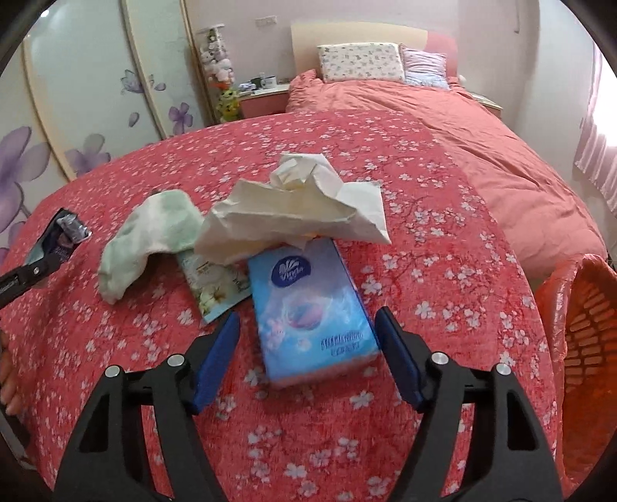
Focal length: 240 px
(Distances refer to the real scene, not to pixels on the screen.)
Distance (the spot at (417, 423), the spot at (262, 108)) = 200 cm.
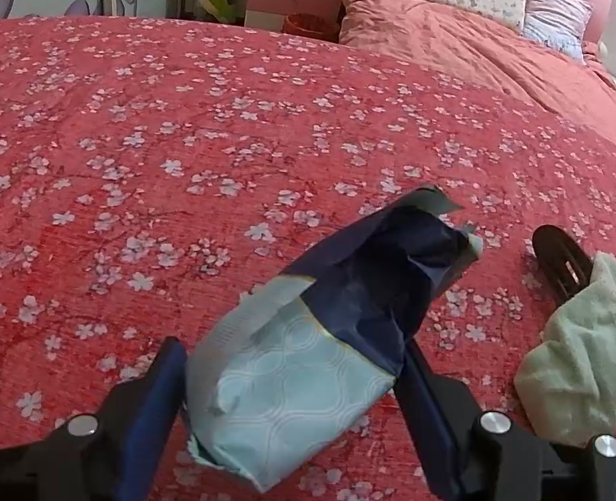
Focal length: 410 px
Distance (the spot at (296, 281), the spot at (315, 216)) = 10 cm.
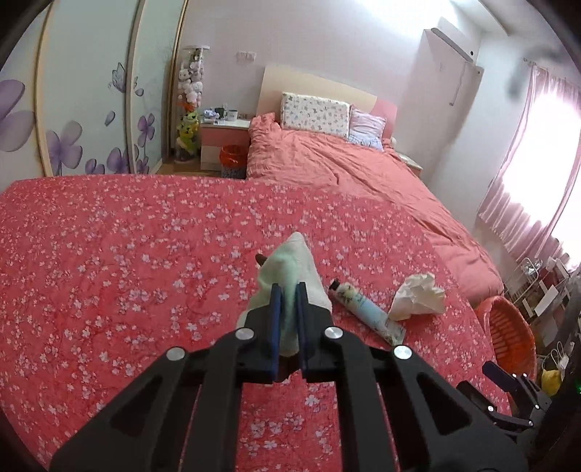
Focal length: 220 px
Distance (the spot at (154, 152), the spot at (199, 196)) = 174 cm.
